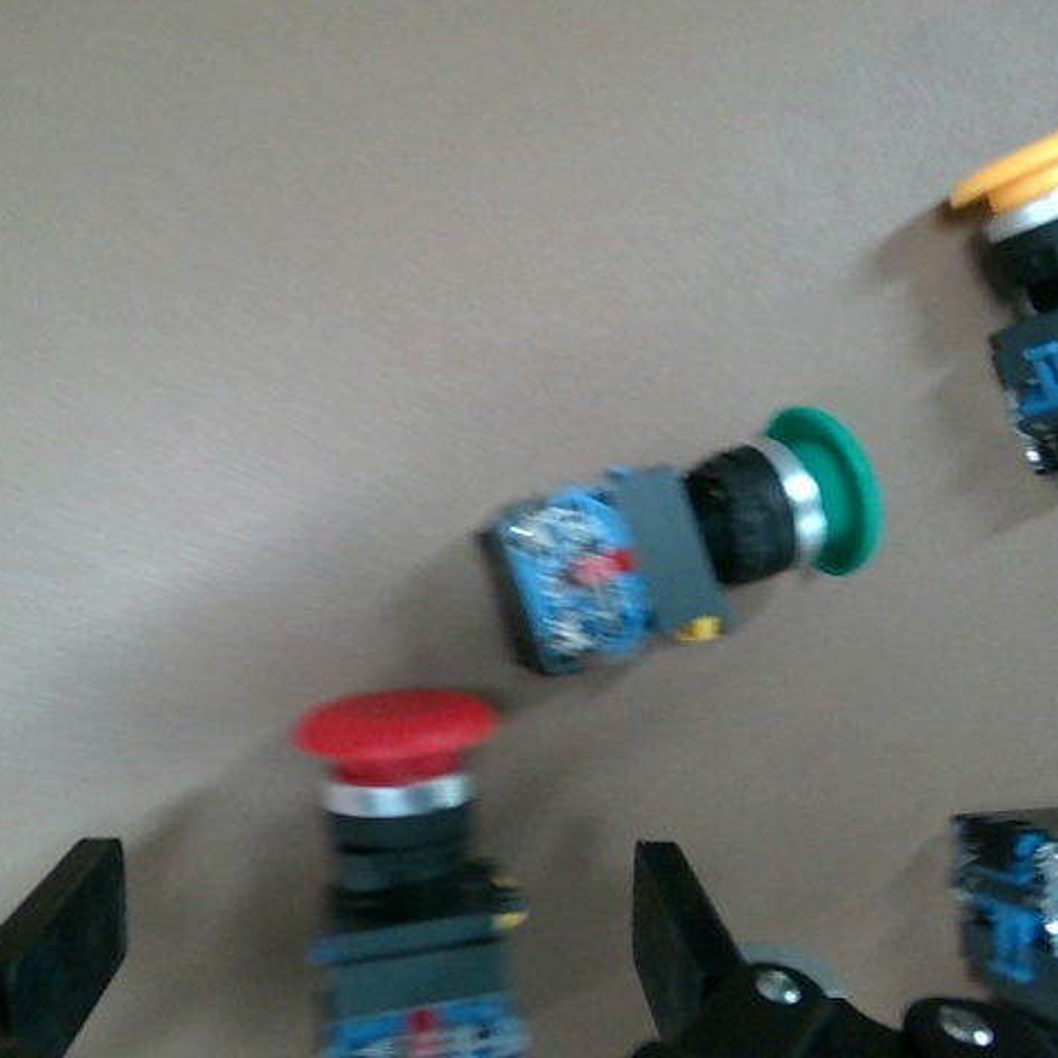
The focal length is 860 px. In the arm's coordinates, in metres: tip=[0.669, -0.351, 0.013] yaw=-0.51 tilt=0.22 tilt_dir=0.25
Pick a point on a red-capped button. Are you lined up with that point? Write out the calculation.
Red-capped button: at (392, 736)
Going straight down, the gripper lands at: (381, 859)
Gap right in the picture ≈ 0.002 m
Gap up in the picture ≈ 0.023 m
Picture right, in the arm's axes = (cos(yaw), sin(yaw)) = (cos(-0.51), sin(-0.51)) = (0.873, -0.488)
Picture up, in the arm's axes = (-sin(yaw), cos(yaw)) = (0.488, 0.873)
Move = gap right × picture right + gap up × picture up = 0.002 × (0.873, -0.488) + 0.023 × (0.488, 0.873) = (0.013, 0.019) m
Goal = tip + move = (0.669, -0.351) + (0.013, 0.019) = (0.682, -0.332) m
Distance to move = √(0.013² + 0.019²) = 0.023 m
Lined up (within 0.02 m)? 0.023 ≥ 0.02, so no
